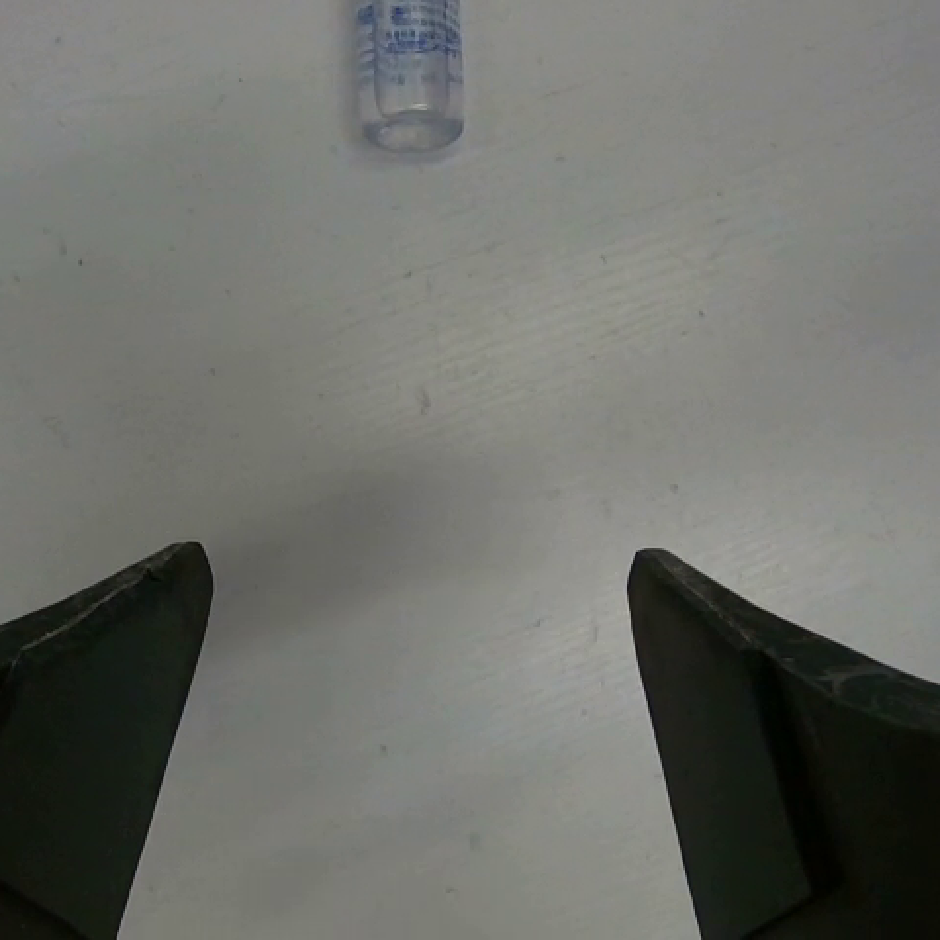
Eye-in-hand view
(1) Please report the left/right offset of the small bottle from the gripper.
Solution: Estimate: 0.6 centimetres to the left.
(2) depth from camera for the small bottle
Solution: Looks like 22.9 centimetres.
